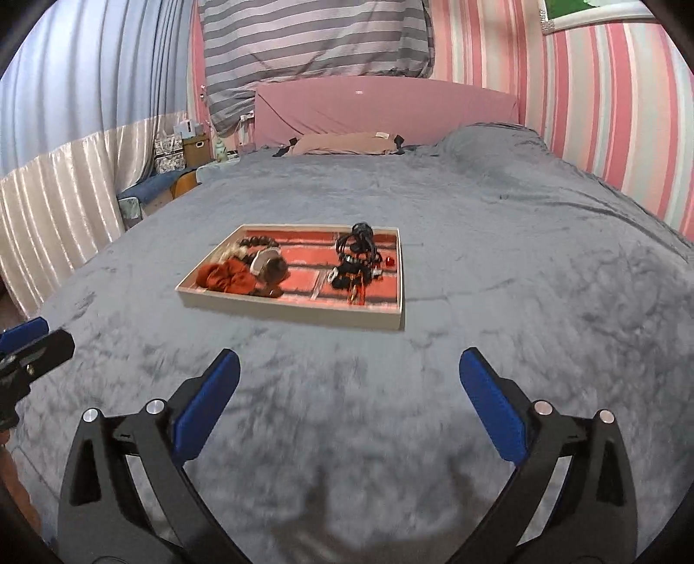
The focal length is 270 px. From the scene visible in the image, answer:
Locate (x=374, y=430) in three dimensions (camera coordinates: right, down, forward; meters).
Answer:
(0.025, 0.142, 0.218)

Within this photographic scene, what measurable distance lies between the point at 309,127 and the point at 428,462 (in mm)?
1993

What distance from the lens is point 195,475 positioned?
6.43 inches

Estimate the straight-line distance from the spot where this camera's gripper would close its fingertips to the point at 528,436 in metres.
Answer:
0.091

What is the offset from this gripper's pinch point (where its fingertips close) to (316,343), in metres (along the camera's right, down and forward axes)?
(-0.036, 0.042, 0.177)

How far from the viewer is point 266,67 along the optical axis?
148.8 cm

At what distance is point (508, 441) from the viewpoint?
62mm

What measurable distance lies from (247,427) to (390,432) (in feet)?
0.439

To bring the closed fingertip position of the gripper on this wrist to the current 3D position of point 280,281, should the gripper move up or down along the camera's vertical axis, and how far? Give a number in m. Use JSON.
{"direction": "up", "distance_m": 0.029}

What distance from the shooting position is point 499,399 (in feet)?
0.244

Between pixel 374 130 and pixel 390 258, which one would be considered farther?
pixel 374 130

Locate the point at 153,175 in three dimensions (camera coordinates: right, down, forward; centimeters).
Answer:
(-156.8, -81.6, 164.2)

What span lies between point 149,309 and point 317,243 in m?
0.341

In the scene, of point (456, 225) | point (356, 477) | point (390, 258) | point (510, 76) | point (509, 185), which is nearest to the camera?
point (356, 477)

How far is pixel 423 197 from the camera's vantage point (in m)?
0.763

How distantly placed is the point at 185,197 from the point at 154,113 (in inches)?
55.64

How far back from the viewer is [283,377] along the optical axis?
0.264 meters

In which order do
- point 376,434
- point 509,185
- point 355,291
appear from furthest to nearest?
point 509,185 > point 355,291 > point 376,434

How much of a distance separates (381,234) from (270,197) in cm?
45.7

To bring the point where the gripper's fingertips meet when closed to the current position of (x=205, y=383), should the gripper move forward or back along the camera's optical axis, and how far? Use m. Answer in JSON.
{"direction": "back", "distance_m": 0.047}

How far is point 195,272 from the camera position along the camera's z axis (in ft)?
1.299

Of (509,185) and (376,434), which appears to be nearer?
(376,434)

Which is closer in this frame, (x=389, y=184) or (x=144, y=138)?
(x=389, y=184)

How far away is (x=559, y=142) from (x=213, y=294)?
1.798 meters

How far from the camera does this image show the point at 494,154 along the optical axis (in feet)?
3.302

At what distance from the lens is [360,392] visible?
25.1 centimetres

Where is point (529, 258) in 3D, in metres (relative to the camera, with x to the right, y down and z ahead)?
(0.349, -0.034, 0.427)
